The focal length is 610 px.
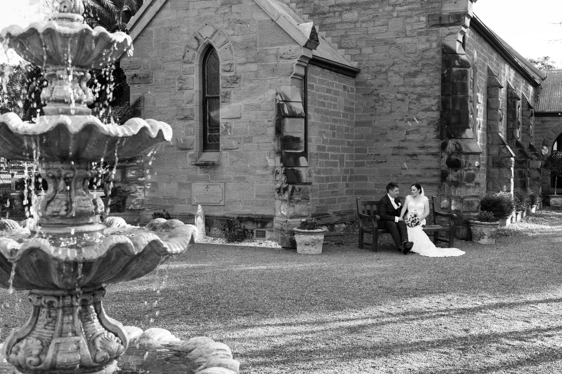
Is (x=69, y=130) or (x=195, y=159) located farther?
(x=195, y=159)

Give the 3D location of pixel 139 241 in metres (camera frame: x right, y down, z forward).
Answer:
(-0.82, 0.31, 3.55)

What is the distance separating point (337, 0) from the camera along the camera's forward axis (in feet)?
56.1

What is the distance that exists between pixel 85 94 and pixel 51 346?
5.56 feet

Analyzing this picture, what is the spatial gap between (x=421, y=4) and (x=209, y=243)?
27.4 feet

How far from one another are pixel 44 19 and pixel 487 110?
18.5m

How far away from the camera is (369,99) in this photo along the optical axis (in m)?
16.7

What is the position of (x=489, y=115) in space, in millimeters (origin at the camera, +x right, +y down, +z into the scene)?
(7043, -2420, 20410)

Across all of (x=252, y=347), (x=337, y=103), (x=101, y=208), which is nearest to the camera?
(x=101, y=208)

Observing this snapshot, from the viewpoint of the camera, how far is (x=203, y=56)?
14.6m

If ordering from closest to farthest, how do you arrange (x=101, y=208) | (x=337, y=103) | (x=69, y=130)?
(x=69, y=130), (x=101, y=208), (x=337, y=103)

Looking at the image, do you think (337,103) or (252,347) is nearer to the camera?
(252,347)

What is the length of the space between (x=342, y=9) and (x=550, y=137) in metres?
18.3

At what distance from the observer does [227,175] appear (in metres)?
14.2

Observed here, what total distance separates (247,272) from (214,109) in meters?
5.41

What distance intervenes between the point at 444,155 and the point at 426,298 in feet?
24.7

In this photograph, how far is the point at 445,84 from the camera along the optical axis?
15.7 m

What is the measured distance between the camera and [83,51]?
3937 mm

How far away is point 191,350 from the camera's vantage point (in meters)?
4.37

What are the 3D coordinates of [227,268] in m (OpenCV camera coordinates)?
(-0.95, 1.46, 10.90)

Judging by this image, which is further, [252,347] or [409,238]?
[409,238]

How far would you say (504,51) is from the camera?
73.3 ft

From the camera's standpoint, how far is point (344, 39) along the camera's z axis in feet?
56.1
